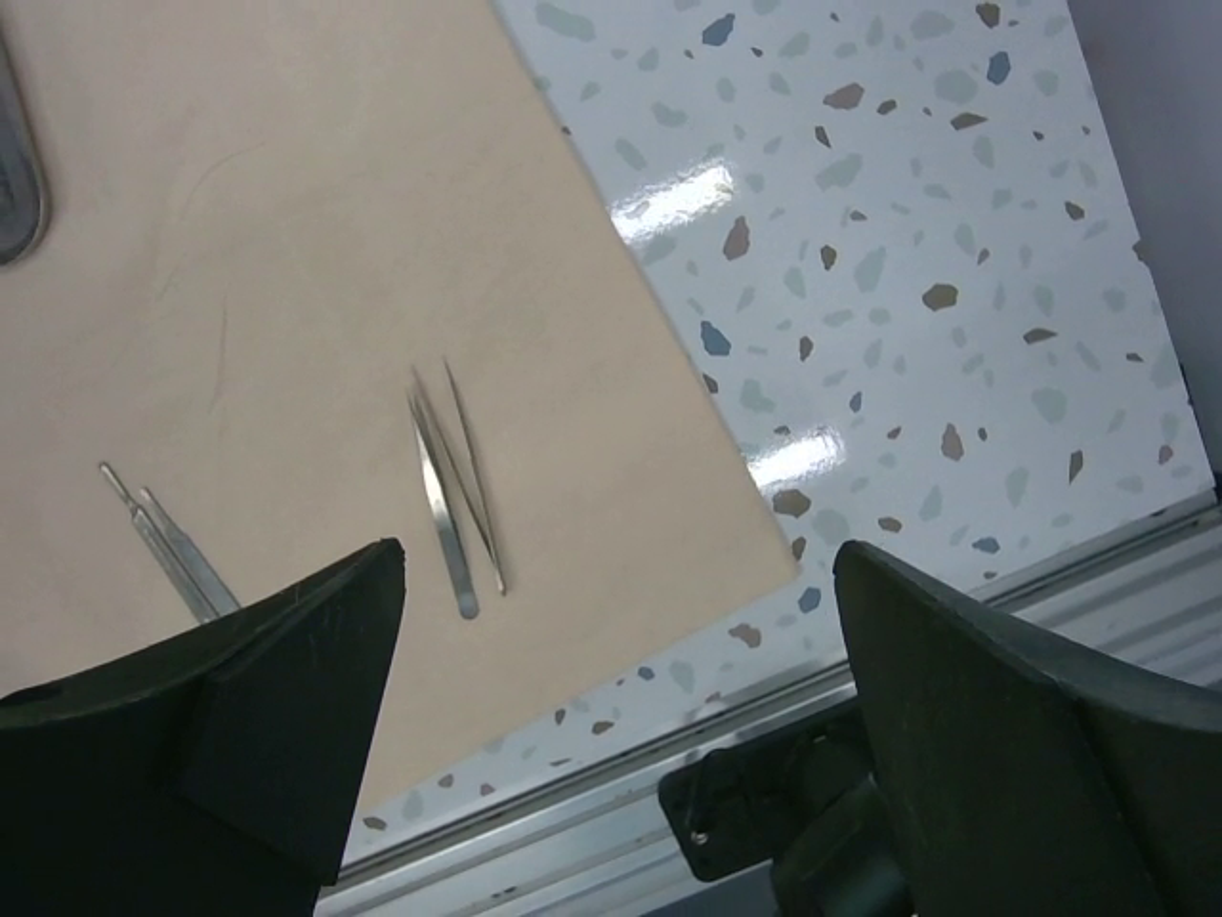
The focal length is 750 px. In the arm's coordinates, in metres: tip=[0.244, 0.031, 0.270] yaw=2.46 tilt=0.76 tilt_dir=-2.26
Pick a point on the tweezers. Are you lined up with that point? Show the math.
Tweezers: at (205, 593)
Spot straight below the gripper: (622, 449)
Gap right in the image ≈ -0.231 m
Gap up in the image ≈ -0.078 m
Image right, in the arm's axes = (cos(yaw), sin(yaw)) = (cos(2.46), sin(2.46)) = (-0.777, 0.630)
Image up, in the arm's axes = (-sin(yaw), cos(yaw)) = (-0.630, -0.777)
Move = gap right × image right + gap up × image up = -0.231 × (-0.777, 0.630) + (-0.078) × (-0.630, -0.777) = (0.229, -0.085) m
New position = tip + move = (0.244, 0.031) + (0.229, -0.085) = (0.473, -0.054) m
Distance to move = √(0.229² + (-0.085)²) = 0.244 m
Lined up (within 0.02 m)? 0.244 ≥ 0.02, so no
